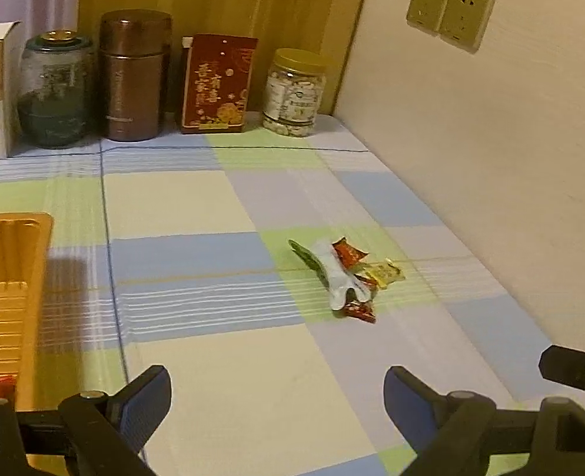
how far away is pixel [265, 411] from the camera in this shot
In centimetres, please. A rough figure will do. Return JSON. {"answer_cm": 33}
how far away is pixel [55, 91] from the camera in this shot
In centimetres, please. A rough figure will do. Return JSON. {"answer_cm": 54}
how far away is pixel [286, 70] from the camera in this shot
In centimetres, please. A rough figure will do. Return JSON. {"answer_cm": 71}
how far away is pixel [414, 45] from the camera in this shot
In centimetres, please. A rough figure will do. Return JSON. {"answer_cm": 66}
